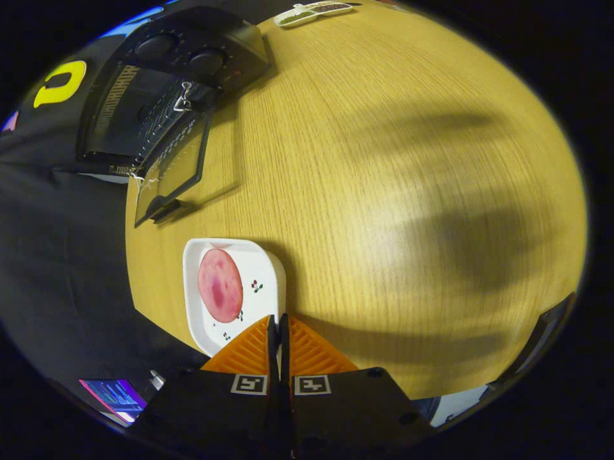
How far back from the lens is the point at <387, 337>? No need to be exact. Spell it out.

one hundred twenty millimetres

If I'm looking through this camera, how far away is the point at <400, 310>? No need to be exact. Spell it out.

one hundred seventeen millimetres

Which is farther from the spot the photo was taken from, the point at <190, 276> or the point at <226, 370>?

the point at <190, 276>

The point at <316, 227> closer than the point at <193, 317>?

yes

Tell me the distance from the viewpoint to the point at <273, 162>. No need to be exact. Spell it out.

one hundred sixty-three millimetres

